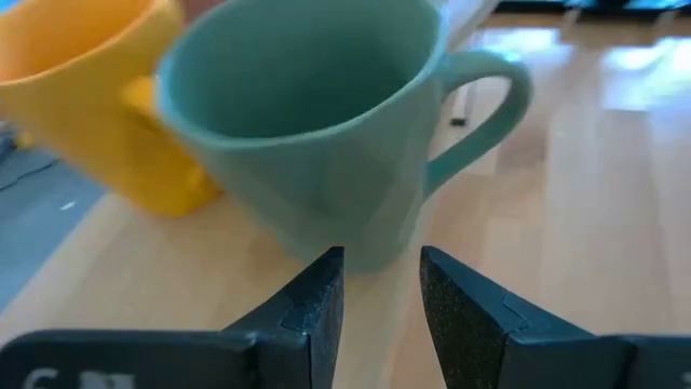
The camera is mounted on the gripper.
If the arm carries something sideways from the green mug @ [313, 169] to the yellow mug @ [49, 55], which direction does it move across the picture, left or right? left
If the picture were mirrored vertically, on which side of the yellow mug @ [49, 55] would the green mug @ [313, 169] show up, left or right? right
